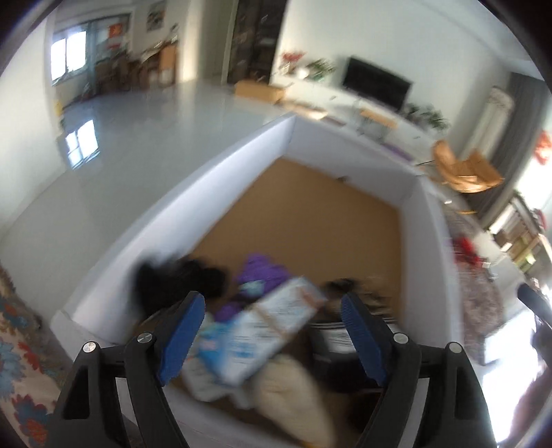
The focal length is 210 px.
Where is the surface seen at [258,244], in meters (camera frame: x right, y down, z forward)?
(-0.016, 0.010, 0.288)

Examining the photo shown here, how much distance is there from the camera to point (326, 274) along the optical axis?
275 millimetres

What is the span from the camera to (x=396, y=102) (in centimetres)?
195.8

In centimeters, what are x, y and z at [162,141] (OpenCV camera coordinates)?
(-89.8, -80.2, 146.0)

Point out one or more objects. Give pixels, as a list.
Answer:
- pale blue-and-white printed box [269, 327]
- white-walled bin [221, 165]

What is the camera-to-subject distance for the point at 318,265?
11.11 inches

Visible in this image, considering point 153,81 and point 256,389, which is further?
point 153,81

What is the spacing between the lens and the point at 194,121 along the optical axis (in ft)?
5.785

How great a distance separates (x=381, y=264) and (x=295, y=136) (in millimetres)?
298

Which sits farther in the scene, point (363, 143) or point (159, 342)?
point (363, 143)

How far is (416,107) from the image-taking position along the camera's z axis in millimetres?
1857

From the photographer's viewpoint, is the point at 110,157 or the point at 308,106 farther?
the point at 308,106

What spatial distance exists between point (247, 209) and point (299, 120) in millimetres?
215

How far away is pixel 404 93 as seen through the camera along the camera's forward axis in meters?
1.812

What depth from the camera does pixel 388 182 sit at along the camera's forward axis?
37.7 cm

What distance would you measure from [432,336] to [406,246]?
0.617 feet

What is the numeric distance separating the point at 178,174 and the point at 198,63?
3.682 metres

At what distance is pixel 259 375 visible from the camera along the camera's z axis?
5.42 inches
